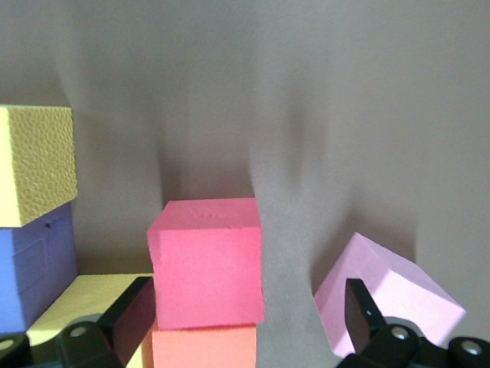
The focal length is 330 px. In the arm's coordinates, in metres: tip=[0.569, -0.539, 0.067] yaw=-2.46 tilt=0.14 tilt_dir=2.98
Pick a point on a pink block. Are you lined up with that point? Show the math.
Pink block: pixel (205, 242)
Spot straight below the gripper: (248, 280)
Gap right in the image ~ -0.022 m
Gap up in the image ~ 0.023 m
Image right, in the arm's axes = (cos(yaw), sin(yaw)) = (cos(-2.46), sin(-2.46)) = (-0.777, -0.630)
Image up, in the arm's axes = (-sin(yaw), cos(yaw)) = (0.630, -0.777)
Move = gap right * image right + gap up * image up = -0.022 * (-0.777, -0.630) + 0.023 * (0.630, -0.777) = (0.032, -0.004) m
Target = tip + move = (0.569, -0.539) + (0.032, -0.004) = (0.601, -0.543) m
Distance to move = sqrt(0.032**2 + (-0.004)**2) = 0.032 m
Lined up (within 0.02 m)? 0.032 >= 0.02, so no
